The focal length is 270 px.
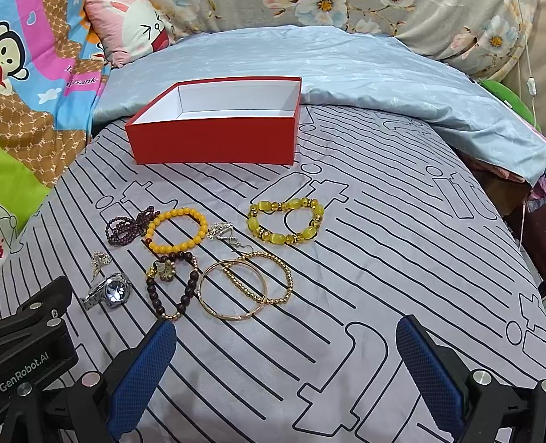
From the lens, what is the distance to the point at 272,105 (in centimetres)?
46.9

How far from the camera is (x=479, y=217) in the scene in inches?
10.81

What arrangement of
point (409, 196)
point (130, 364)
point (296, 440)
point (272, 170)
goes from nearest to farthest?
1. point (130, 364)
2. point (296, 440)
3. point (409, 196)
4. point (272, 170)

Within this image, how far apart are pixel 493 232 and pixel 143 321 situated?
0.387 m

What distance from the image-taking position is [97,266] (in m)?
0.240

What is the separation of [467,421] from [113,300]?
0.843 ft

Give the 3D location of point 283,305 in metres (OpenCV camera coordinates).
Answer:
(0.008, 0.066, 0.212)

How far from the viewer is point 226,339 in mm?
192

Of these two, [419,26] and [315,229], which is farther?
[419,26]

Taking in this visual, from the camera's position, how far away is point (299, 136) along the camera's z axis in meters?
0.398

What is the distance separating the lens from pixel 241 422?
0.477ft

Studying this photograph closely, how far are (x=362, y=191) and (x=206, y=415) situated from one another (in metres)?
0.272

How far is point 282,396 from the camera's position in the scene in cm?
15.9

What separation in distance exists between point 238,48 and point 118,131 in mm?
545

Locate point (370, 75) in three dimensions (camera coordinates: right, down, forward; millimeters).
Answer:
(228, -358, 569)

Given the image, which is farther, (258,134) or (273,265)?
(258,134)

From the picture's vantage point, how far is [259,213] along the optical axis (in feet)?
0.933

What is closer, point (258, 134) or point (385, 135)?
point (258, 134)

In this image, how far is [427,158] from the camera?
1.180 ft

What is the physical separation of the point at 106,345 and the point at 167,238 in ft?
0.401

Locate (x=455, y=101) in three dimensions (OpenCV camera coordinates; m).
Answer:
(0.448, -0.313, 0.530)

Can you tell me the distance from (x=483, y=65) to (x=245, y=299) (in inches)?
54.51

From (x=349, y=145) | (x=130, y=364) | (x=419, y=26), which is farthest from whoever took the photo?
(x=419, y=26)
